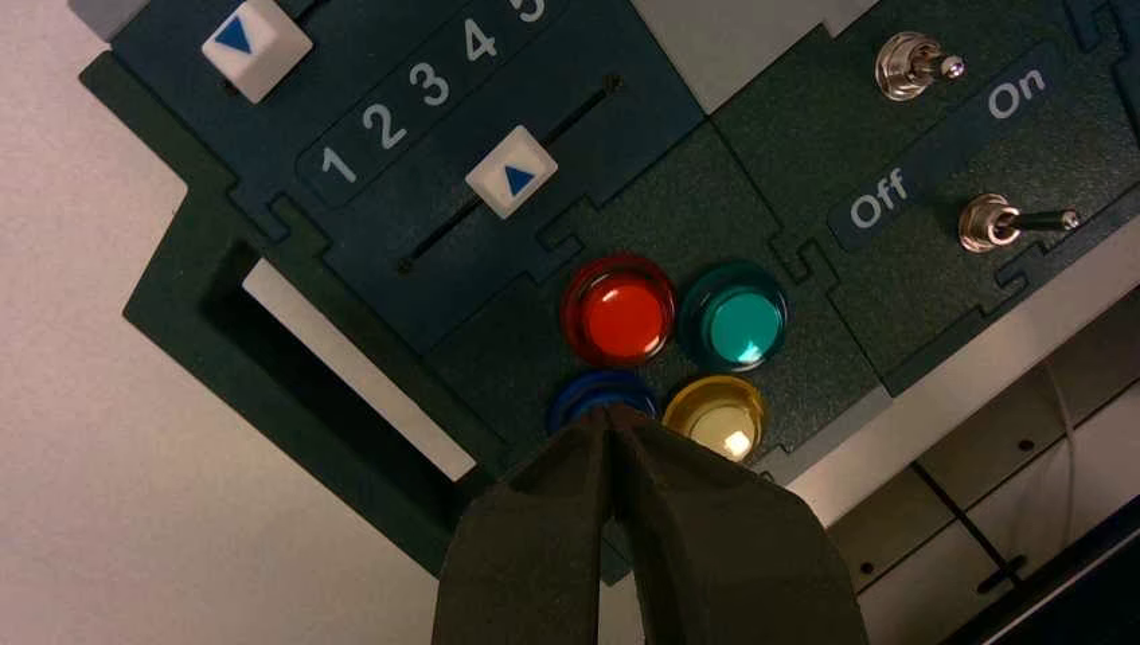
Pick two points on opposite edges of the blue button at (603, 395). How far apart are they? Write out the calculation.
Physical size ≈ 2.8 cm
Endpoints: (550, 405), (648, 388)
Apparent size = √((648 − 550)² + (405 − 388)²) = 99 px
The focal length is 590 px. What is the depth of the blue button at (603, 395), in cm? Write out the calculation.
Depth = focal length × physical size ÷ apparent size = 590 × 2.8 ÷ 99 = 16.7 cm
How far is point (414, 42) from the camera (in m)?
0.134
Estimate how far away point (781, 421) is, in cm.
17.9
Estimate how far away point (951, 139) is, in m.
0.159
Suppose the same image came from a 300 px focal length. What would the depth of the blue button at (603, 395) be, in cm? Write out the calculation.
Depth = focal length × physical size ÷ apparent size = 300 × 2.8 ÷ 99 = 8.5 cm
